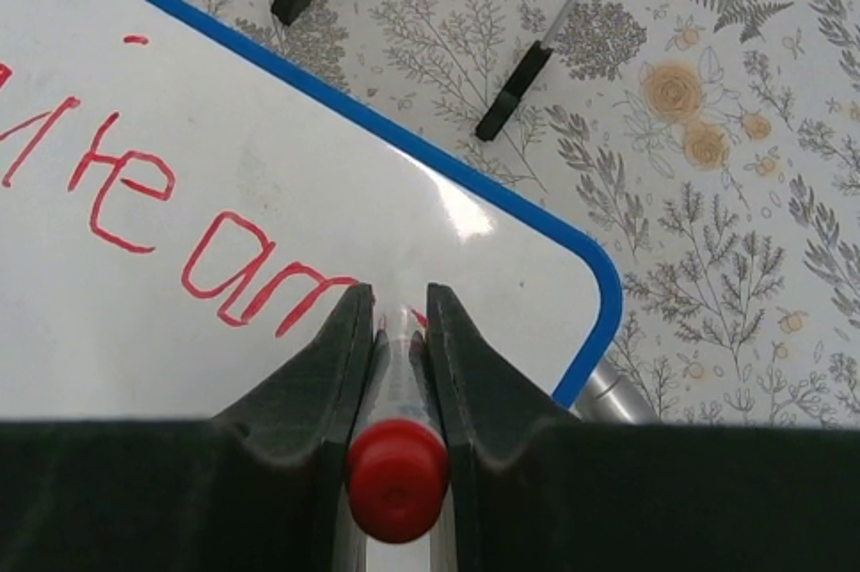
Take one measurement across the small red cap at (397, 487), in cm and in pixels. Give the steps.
Real size ≈ 1.2 cm
Edges: (397, 420), (397, 542)
Size in pixels = 542 - 420 = 122 px
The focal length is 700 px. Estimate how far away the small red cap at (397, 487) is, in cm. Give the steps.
Depth = focal length × real size / size in pixels = 700 × 1.2 / 122 = 6.9 cm
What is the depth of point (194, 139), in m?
0.216
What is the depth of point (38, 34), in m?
0.222
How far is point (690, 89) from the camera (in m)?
0.455
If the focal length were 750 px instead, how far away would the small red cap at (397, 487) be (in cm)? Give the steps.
Depth = focal length × real size / size in pixels = 750 × 1.2 / 122 = 7.4 cm
